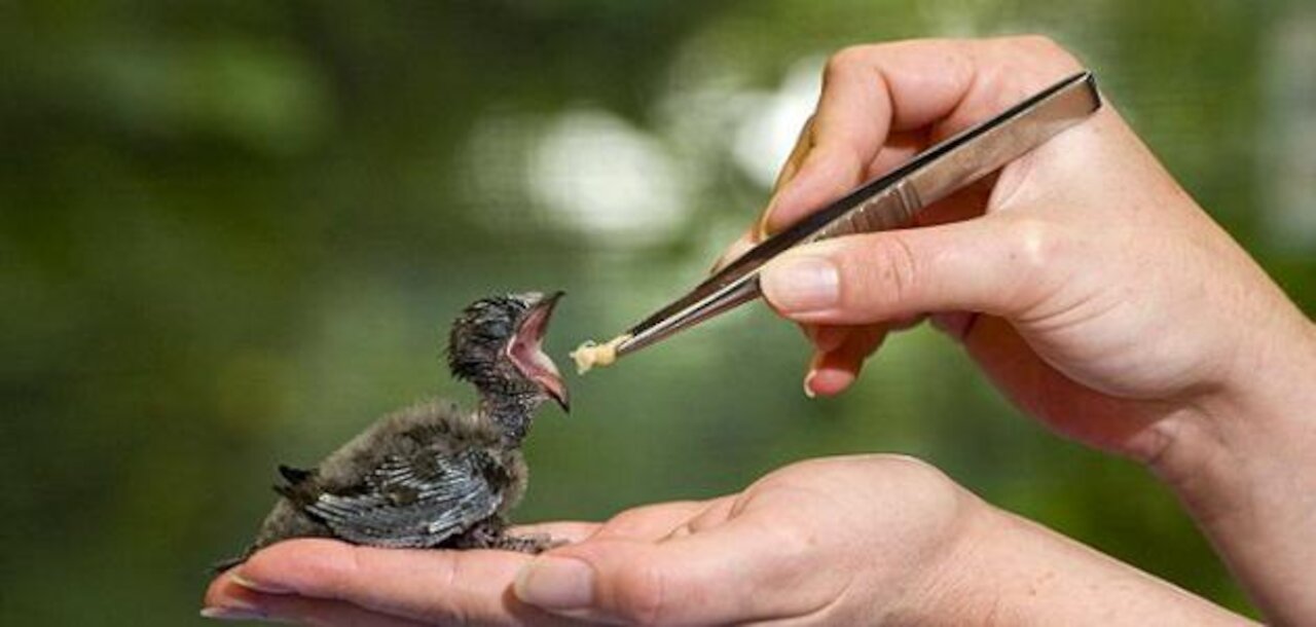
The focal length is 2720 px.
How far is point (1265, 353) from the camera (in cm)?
64.8
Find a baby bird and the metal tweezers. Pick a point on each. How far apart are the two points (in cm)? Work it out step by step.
Baby bird: pixel (437, 449), depth ≈ 60.5 cm
Metal tweezers: pixel (884, 201), depth ≈ 61.3 cm
Difference across the image ≈ 11.5 cm
Depth difference = 61.3 − 60.5 = 0.8 cm
Distance = √(difference across the image² + depth difference²) = √(11.5² + 0.8²) = 11.5 cm
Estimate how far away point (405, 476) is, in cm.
59.7
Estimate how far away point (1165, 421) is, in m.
0.669
